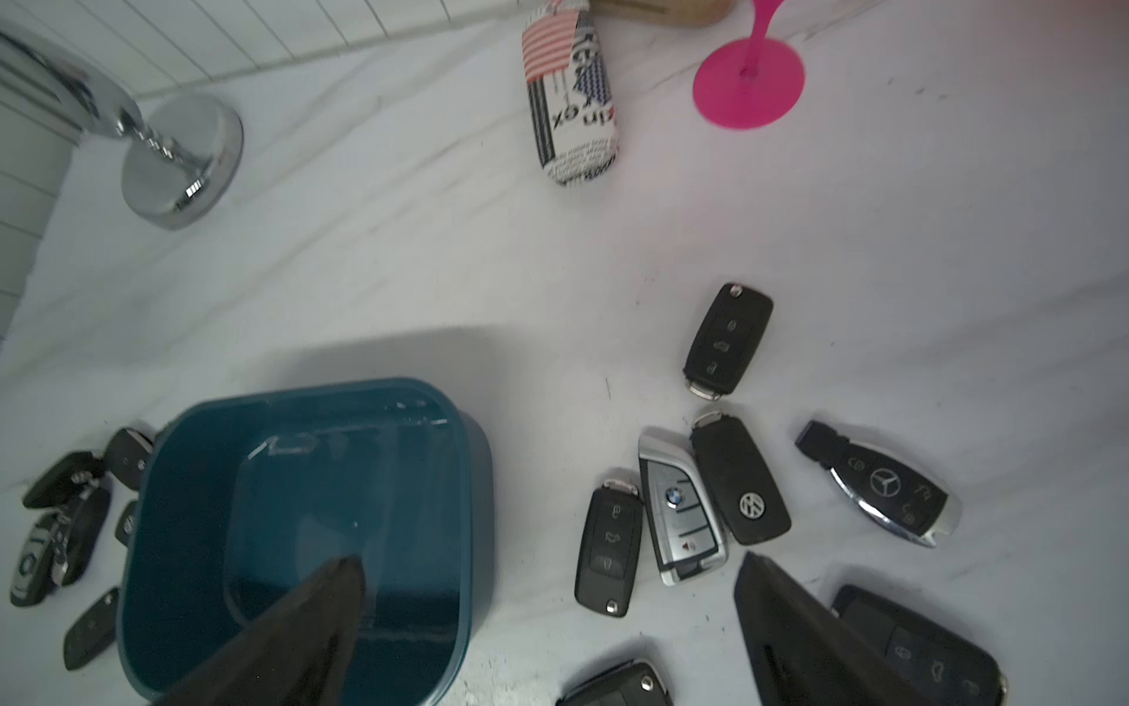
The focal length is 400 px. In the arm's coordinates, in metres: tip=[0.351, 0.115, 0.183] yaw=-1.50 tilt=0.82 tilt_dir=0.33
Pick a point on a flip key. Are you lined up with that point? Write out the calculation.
Flip key: at (607, 544)
Going straight down, the gripper lands at: (620, 528)
Error right in the image ≈ -0.008 m
Error up in the image ≈ -0.007 m
Image right, in the arm's axes = (cos(yaw), sin(yaw)) = (cos(-1.50), sin(-1.50)) = (0.071, -0.997)
Image up, in the arm's axes = (-sin(yaw), cos(yaw)) = (0.997, 0.071)
Move = error right · image right + error up · image up = -0.008 · (0.071, -0.997) + (-0.007) · (0.997, 0.071) = (-0.008, 0.007) m
New position = tip + move = (0.351, 0.115) + (-0.008, 0.007) = (0.343, 0.122) m
Distance to move = √((-0.008)² + 0.007²) = 0.011 m
Lined up (within 0.02 m)? 0.011 < 0.02, so yes
